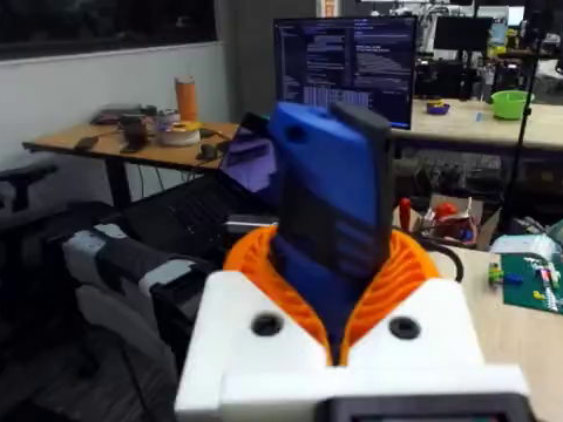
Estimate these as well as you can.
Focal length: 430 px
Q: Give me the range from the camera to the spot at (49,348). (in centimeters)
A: About 203.3 centimeters.
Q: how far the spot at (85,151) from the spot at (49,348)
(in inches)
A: About 35.5 inches.
